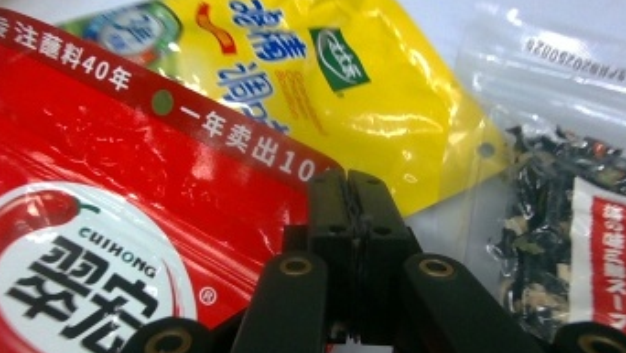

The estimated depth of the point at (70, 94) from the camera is 12.1 centimetres.
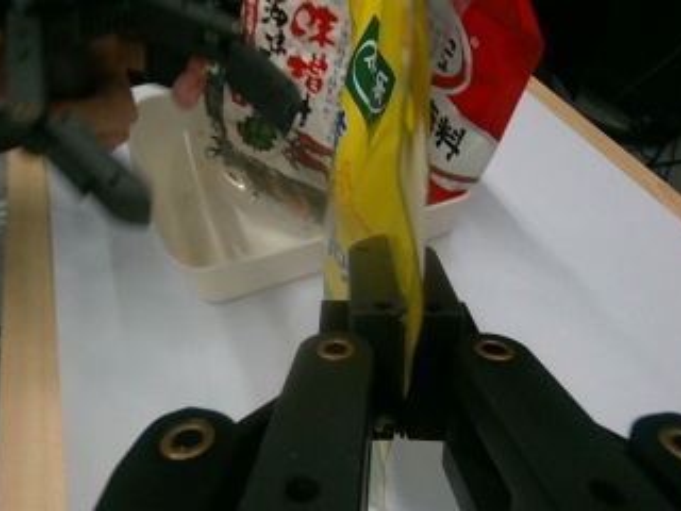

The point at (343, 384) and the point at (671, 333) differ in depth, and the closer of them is the point at (343, 384).
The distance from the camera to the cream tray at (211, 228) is 36.8 centimetres.
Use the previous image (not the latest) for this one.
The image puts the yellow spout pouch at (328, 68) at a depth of 17.3 centimetres.
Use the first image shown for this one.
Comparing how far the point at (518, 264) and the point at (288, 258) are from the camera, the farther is the point at (518, 264).
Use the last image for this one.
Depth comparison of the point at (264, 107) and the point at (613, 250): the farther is the point at (613, 250).
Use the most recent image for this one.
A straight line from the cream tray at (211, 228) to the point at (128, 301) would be 8.2 centimetres long.
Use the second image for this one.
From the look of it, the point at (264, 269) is 30.9 centimetres from the camera.
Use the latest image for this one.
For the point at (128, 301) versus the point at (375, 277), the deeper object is the point at (128, 301).
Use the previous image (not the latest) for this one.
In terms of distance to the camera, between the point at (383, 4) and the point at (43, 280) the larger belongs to the point at (383, 4).
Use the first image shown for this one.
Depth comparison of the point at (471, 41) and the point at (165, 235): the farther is the point at (471, 41).
